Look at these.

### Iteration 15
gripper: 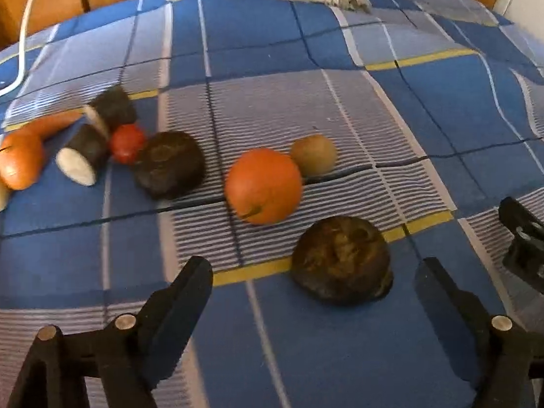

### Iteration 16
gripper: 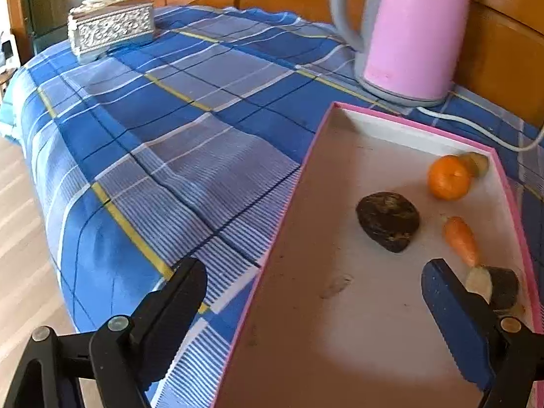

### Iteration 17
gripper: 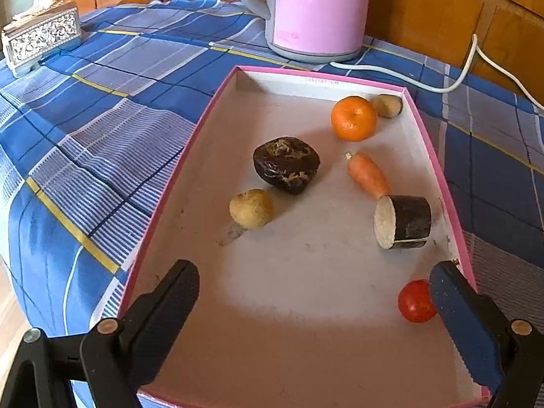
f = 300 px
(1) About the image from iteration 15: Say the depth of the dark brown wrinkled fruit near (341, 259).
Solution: Roughly 13.0 centimeters
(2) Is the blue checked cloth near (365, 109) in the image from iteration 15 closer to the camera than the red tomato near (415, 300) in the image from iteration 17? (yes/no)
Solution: No
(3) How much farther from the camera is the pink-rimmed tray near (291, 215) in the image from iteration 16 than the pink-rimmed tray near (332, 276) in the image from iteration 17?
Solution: 2.8 centimeters
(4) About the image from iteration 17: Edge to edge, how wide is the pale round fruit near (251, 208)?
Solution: Roughly 2.7 centimeters
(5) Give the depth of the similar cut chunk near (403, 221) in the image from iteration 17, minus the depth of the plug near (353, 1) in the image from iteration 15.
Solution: -13.6 centimeters
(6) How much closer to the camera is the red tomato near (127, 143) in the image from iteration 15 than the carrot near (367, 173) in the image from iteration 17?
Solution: 6.6 centimeters
